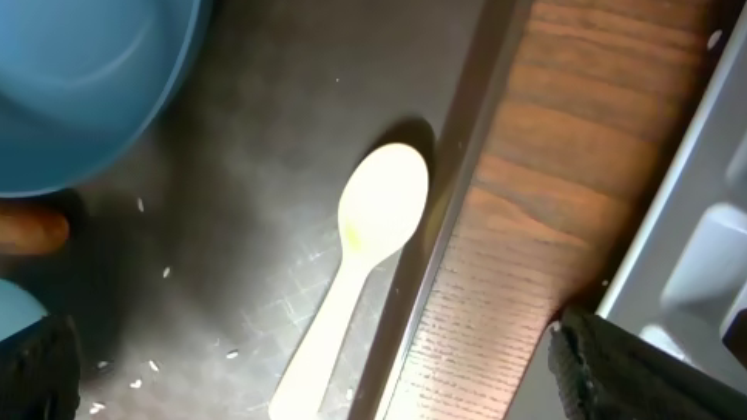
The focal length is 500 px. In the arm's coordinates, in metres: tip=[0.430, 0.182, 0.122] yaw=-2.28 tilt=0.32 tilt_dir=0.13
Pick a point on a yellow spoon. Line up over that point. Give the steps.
Yellow spoon: pixel (385, 193)
Where the gripper would land: (375, 196)
Gap right in the image ≈ 0.004 m
Gap up in the image ≈ 0.002 m
Image right, in the arm's axes = (cos(yaw), sin(yaw)) = (cos(-2.28), sin(-2.28)) = (-0.651, -0.759)
Image up, in the arm's axes = (-sin(yaw), cos(yaw)) = (0.759, -0.651)
Move = gap right × image right + gap up × image up = 0.004 × (-0.651, -0.759) + 0.002 × (0.759, -0.651) = (-0.001, -0.004) m
New position = tip + move = (0.430, 0.182) + (-0.001, -0.004) = (0.429, 0.178) m
Distance to move = √((-0.001)² + (-0.004)²) = 0.004 m
Already lined up (within 0.02 m)? 0.004 < 0.02, so yes
